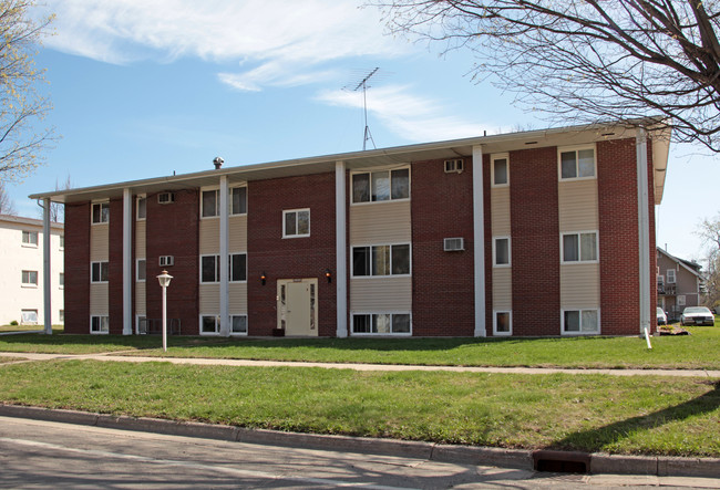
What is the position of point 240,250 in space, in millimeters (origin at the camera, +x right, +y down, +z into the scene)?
(-4654, 216, 26266)

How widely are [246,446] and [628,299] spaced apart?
593 inches

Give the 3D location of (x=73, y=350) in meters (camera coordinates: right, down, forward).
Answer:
(-8.27, 3.04, 19.41)

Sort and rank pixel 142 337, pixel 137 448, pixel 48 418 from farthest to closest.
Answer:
pixel 142 337 > pixel 48 418 > pixel 137 448

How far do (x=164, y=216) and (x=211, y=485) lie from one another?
23.1 m

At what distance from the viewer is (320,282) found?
24438mm

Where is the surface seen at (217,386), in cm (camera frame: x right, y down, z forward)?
(-245, 244, 1158)

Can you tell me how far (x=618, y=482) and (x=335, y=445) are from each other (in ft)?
10.7

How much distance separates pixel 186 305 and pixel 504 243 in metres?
13.2

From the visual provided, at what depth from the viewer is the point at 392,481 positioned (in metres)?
6.51

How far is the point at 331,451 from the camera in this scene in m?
7.94

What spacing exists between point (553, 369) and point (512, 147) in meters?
10.6

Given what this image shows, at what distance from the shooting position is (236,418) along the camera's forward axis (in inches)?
357

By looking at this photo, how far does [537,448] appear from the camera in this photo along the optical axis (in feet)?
23.5

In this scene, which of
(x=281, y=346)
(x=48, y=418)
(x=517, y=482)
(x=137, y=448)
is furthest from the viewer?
(x=281, y=346)

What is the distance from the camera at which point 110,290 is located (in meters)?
29.2

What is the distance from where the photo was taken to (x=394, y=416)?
8602mm

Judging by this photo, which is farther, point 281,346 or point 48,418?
point 281,346

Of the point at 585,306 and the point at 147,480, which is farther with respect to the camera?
the point at 585,306

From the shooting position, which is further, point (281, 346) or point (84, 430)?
point (281, 346)

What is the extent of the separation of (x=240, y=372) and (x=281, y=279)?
12.3m

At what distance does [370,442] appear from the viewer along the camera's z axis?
787 centimetres

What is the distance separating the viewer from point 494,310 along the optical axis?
850 inches
